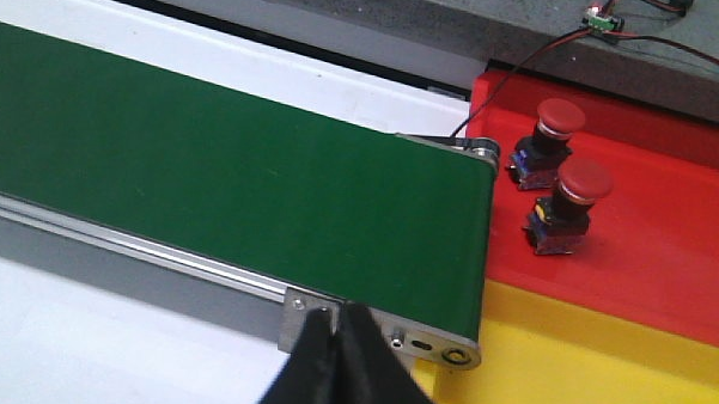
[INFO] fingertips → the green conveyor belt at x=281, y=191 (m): 0.265
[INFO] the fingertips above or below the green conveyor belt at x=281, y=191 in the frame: below
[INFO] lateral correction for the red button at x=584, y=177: right
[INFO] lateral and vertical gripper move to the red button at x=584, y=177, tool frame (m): right: 0.172, down: 0.065
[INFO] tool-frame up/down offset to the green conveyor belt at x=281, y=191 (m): down: 0.061
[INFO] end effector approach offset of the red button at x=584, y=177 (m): 0.297
